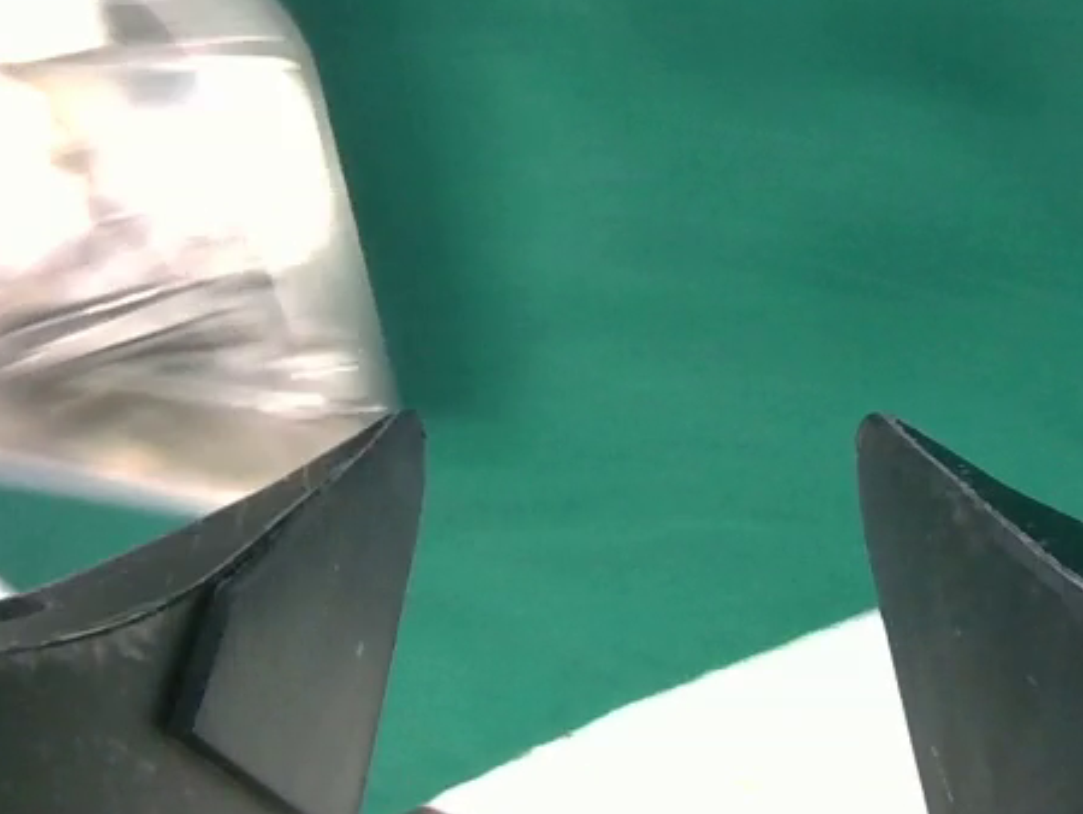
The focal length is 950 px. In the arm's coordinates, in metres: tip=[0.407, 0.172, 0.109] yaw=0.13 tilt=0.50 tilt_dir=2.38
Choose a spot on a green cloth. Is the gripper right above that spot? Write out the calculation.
Green cloth: at (797, 80)
Where the gripper would land: (769, 217)
Offset right in the image ≈ 0.004 m
Offset up in the image ≈ 0.034 m
Image right, in the arm's axes = (cos(yaw), sin(yaw)) = (cos(0.13), sin(0.13)) = (0.992, 0.130)
Image up, in the arm's axes = (-sin(yaw), cos(yaw)) = (-0.130, 0.992)
Move = offset right × image right + offset up × image up = 0.004 × (0.992, 0.130) + 0.034 × (-0.130, 0.992) = (0.000, 0.034) m
Goal = tip + move = (0.407, 0.172) + (0.000, 0.034) = (0.407, 0.206) m
Length of the move = √(0.000² + 0.034²) = 0.034 m
Lined up (within 0.02 m)? 0.034 ≥ 0.02, so no
